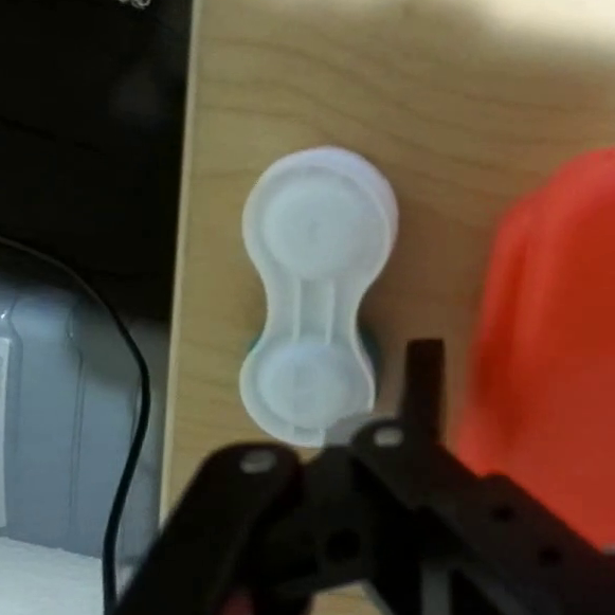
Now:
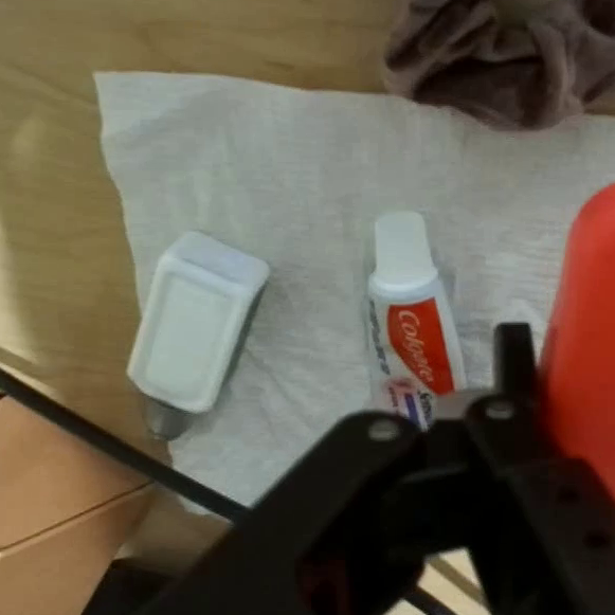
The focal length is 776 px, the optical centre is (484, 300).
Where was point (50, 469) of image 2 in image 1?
out of view
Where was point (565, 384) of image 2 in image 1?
moved
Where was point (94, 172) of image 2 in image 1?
out of view
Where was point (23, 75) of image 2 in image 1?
out of view
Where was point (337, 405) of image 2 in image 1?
out of view
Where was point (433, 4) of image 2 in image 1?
out of view
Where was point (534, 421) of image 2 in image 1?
on the gripper
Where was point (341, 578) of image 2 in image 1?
on the gripper
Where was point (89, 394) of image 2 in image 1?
out of view
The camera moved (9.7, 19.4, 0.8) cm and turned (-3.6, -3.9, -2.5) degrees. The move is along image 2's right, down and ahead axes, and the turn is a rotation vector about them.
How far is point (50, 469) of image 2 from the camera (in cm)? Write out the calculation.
Same point in image 1: out of view, so can't triangulate
Depth ≈ 28.9 cm
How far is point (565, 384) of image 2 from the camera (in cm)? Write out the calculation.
Same point in image 1: it moved, so can't triangulate
Depth ≈ 13.6 cm
